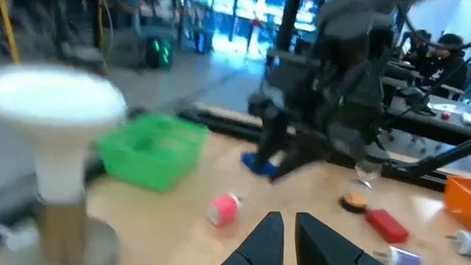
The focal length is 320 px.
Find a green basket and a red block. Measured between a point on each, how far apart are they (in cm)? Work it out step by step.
Green basket: pixel (152, 160), depth ≈ 41.5 cm
Red block: pixel (394, 233), depth ≈ 43.5 cm
Difference across the image ≈ 34.1 cm
Depth difference = 43.5 − 41.5 = 2.0 cm
Total distance = √(difference across the image² + depth difference²) = √(34.1² + 2.0²) = 34.2 cm
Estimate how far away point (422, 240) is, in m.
0.46
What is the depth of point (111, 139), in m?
0.45
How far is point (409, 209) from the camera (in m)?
0.54
